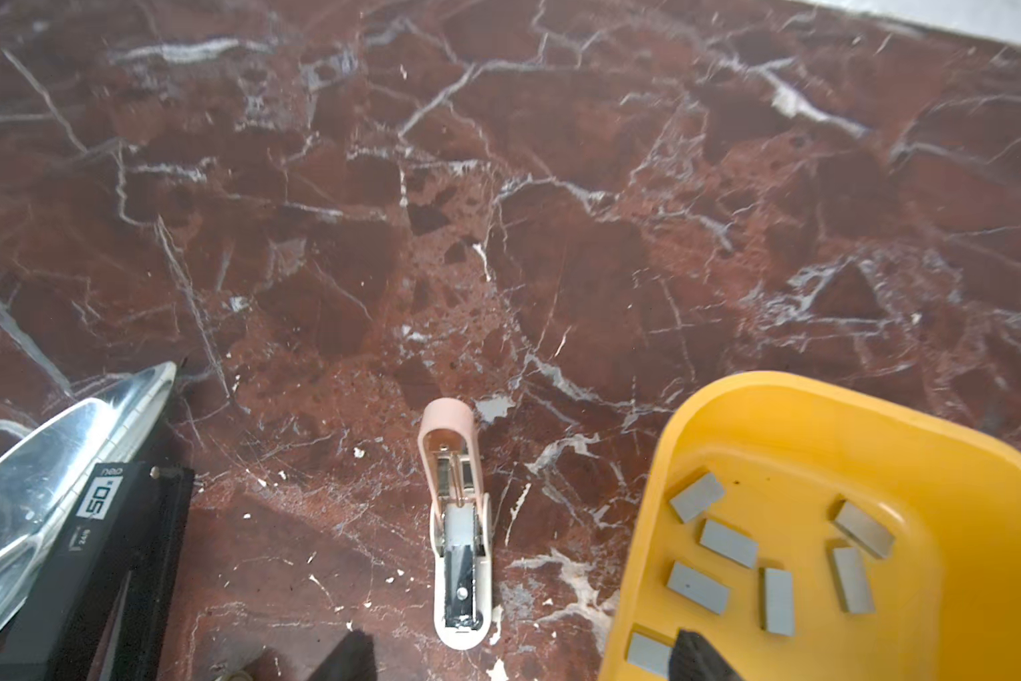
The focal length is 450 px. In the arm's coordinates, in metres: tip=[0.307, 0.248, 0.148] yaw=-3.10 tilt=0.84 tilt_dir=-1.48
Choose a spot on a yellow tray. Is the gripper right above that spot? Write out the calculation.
Yellow tray: pixel (635, 559)
Spot straight below the gripper: (529, 612)
Error right in the picture ≈ 0.041 m
Error up in the picture ≈ 0.019 m
Picture right, in the arm's axes = (cos(yaw), sin(yaw)) = (cos(-3.10), sin(-3.10)) = (-0.999, -0.042)
Picture up, in the arm's axes = (-sin(yaw), cos(yaw)) = (0.042, -0.999)
Move = error right × picture right + error up × picture up = 0.041 × (-0.999, -0.042) + 0.019 × (0.042, -0.999) = (-0.040, -0.021) m
Goal = tip + move = (0.307, 0.248) + (-0.040, -0.021) = (0.267, 0.227) m
Distance to move = √((-0.040)² + (-0.021)²) = 0.045 m
Lined up (within 0.02 m)? 0.045 ≥ 0.02, so no
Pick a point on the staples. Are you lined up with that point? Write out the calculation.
Staples: pixel (779, 600)
Spot straight below the gripper: (529, 612)
Error right in the picture ≈ 0.118 m
Error up in the picture ≈ 0.004 m
Picture right, in the arm's axes = (cos(yaw), sin(yaw)) = (cos(-3.10), sin(-3.10)) = (-0.999, -0.042)
Picture up, in the arm's axes = (-sin(yaw), cos(yaw)) = (0.042, -0.999)
Move = error right × picture right + error up × picture up = 0.118 × (-0.999, -0.042) + 0.004 × (0.042, -0.999) = (-0.118, -0.009) m
Goal = tip + move = (0.307, 0.248) + (-0.118, -0.009) = (0.189, 0.239) m
Distance to move = √((-0.118)² + (-0.009)²) = 0.118 m
Lined up (within 0.02 m)? 0.118 ≥ 0.02, so no
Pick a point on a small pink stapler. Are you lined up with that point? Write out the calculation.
Small pink stapler: pixel (458, 538)
Spot straight below the gripper: (529, 612)
Error right in the picture ≈ -0.033 m
Error up in the picture ≈ 0.031 m
Picture right, in the arm's axes = (cos(yaw), sin(yaw)) = (cos(-3.10), sin(-3.10)) = (-0.999, -0.042)
Picture up, in the arm's axes = (-sin(yaw), cos(yaw)) = (0.042, -0.999)
Move = error right × picture right + error up × picture up = -0.033 × (-0.999, -0.042) + 0.031 × (0.042, -0.999) = (0.034, -0.030) m
Goal = tip + move = (0.307, 0.248) + (0.034, -0.030) = (0.341, 0.218) m
Distance to move = √(0.034² + (-0.030)²) = 0.045 m
Lined up (within 0.02 m)? 0.045 ≥ 0.02, so no
